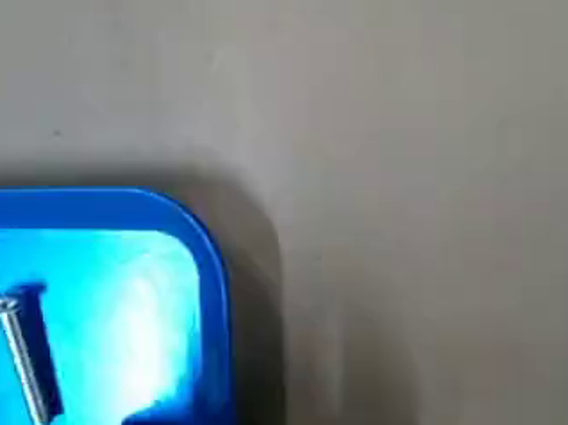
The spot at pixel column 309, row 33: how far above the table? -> Its height is 0.0 centimeters.
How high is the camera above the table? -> The camera is at 13.6 centimeters.
